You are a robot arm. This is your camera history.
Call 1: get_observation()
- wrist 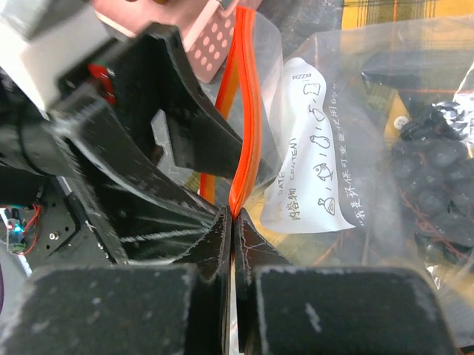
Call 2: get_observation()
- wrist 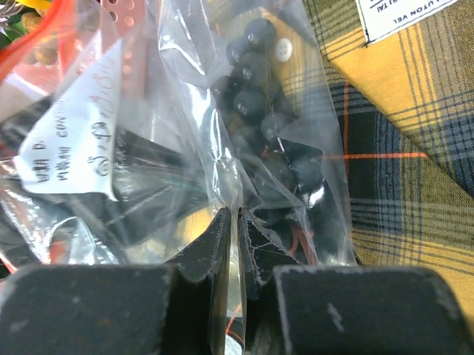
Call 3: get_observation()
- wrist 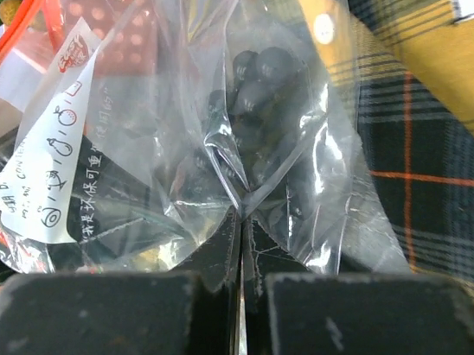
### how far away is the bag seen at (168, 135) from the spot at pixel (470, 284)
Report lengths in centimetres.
16.5 centimetres

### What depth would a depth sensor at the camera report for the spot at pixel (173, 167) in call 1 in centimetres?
33.8 centimetres

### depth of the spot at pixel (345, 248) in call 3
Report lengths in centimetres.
16.0 centimetres

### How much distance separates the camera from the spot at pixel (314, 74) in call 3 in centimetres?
15.7 centimetres

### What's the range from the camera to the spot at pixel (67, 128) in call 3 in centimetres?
19.4 centimetres

